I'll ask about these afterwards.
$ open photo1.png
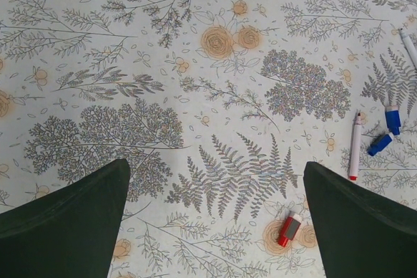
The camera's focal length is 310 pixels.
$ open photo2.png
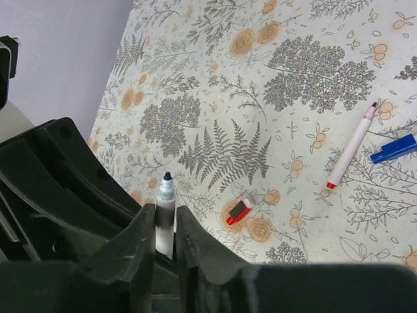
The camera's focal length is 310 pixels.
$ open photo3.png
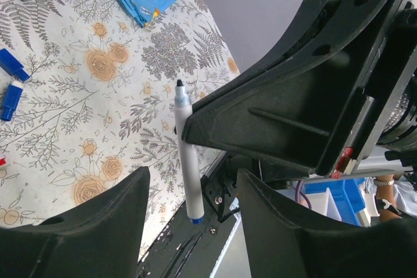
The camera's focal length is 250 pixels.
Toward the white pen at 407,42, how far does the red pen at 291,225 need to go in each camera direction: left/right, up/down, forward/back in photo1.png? 18.4 cm right, then 23.3 cm up, then 8.3 cm forward
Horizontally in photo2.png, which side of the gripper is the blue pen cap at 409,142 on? right
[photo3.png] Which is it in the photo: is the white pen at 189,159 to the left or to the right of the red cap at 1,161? right
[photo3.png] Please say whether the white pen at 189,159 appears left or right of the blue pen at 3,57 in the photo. right
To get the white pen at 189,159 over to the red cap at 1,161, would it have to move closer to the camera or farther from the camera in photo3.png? farther
